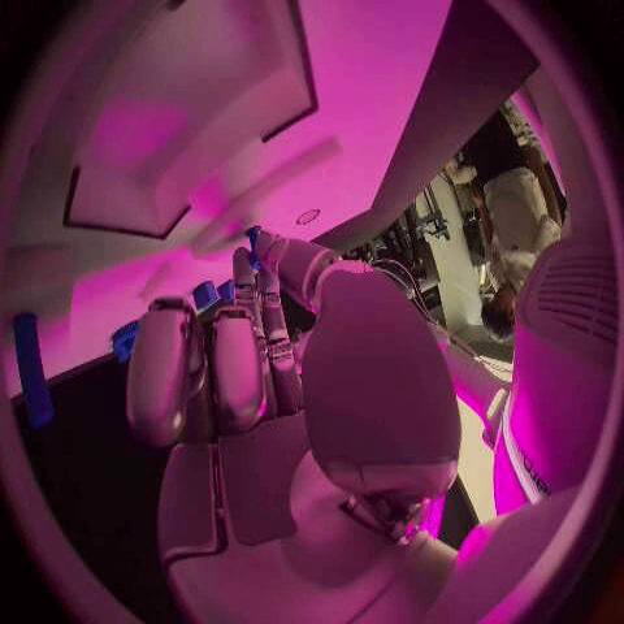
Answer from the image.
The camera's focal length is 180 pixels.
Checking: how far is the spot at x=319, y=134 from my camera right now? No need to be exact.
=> About 3 inches
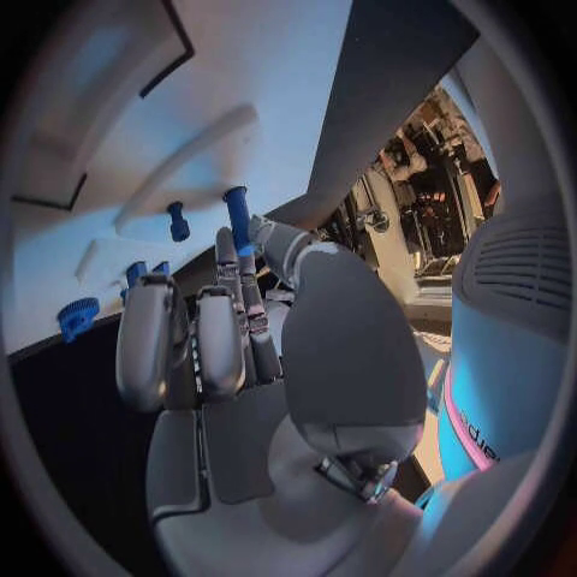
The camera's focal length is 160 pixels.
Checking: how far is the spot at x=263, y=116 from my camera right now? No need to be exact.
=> About 3 inches
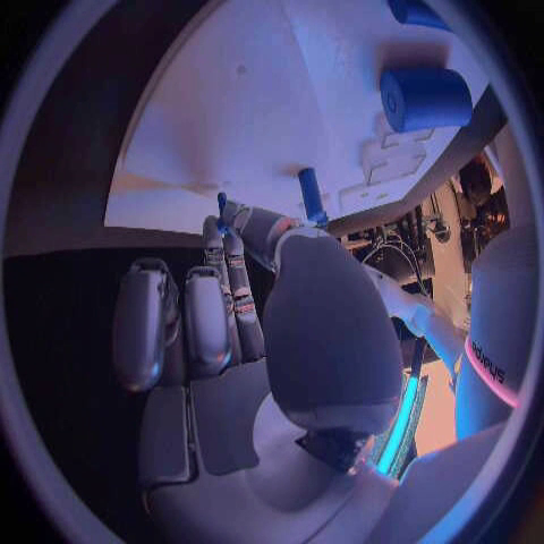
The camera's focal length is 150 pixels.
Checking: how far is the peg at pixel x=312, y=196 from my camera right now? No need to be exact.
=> About 5 inches
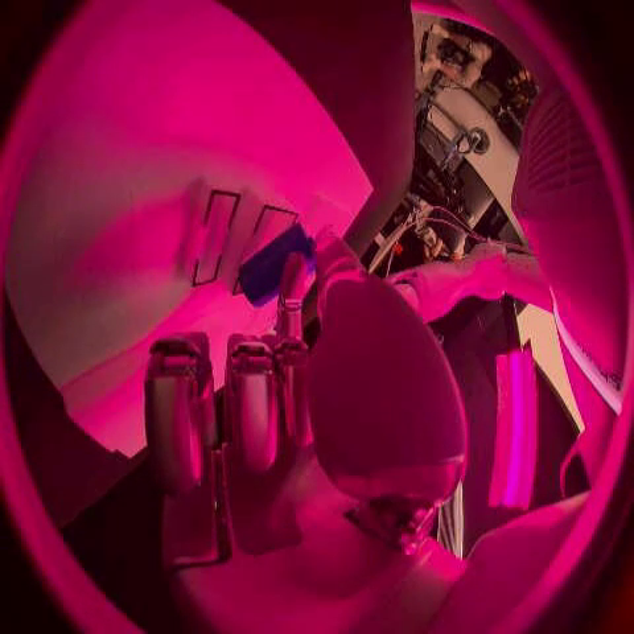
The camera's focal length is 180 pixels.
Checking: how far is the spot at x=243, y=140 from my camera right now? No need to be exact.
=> About 3 inches
